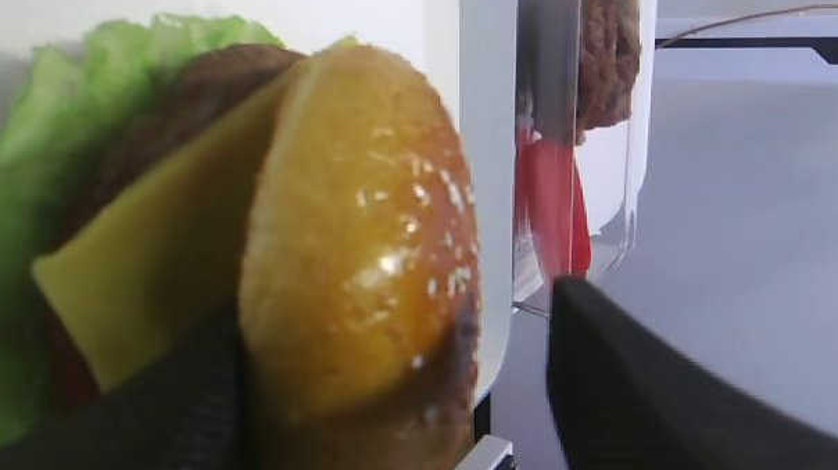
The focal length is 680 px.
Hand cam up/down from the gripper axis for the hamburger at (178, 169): Up
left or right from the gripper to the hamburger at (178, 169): Left
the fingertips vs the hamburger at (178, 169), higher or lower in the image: Lower
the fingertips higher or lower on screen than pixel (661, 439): Higher
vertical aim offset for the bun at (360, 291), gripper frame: 1 inch up
